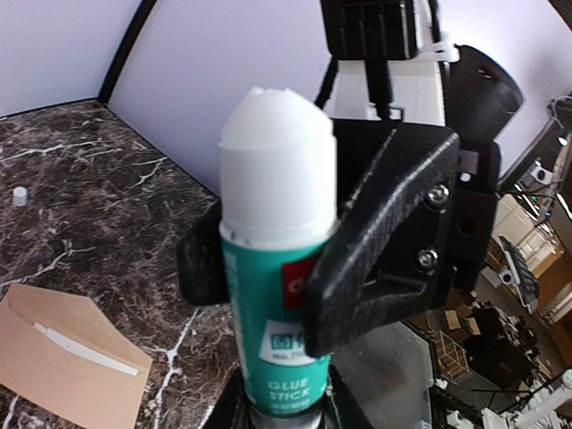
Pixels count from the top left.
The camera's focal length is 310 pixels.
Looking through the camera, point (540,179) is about 54.8 cm away.
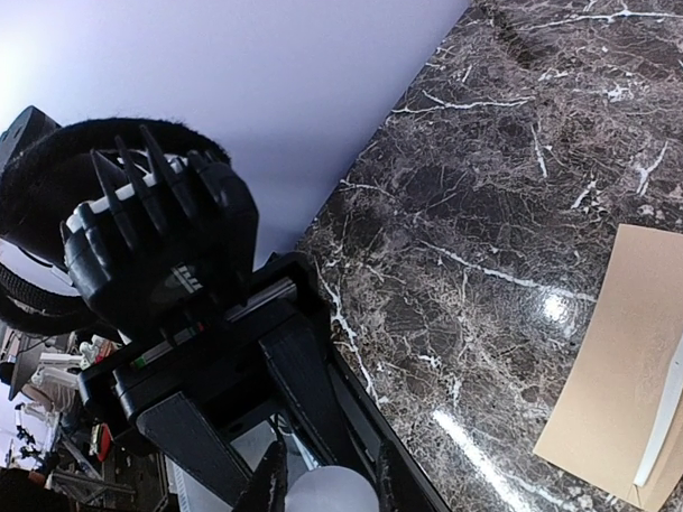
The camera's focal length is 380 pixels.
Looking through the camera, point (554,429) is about 26.3 cm away.
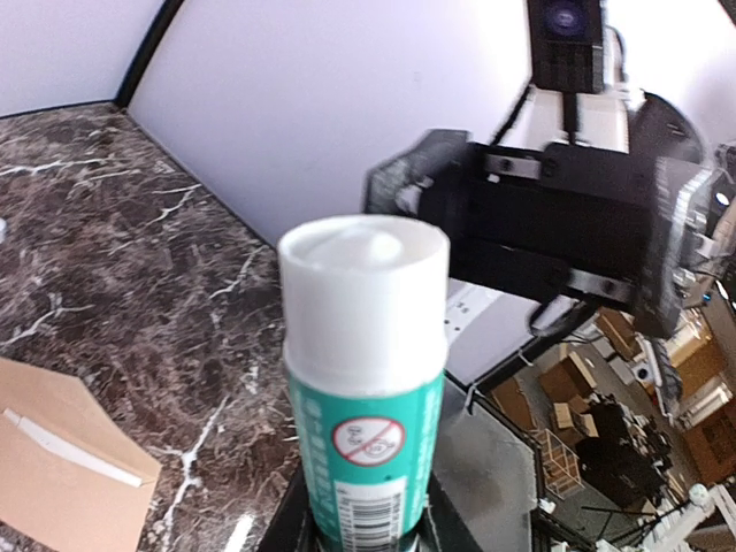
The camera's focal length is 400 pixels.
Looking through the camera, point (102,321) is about 38.8 cm away.
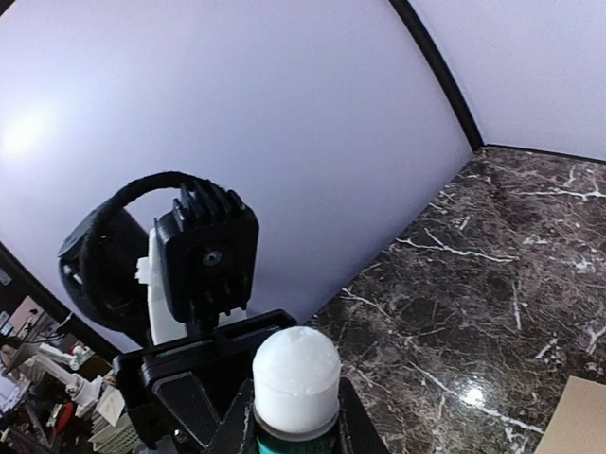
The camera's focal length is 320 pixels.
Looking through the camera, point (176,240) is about 10.2 cm away.
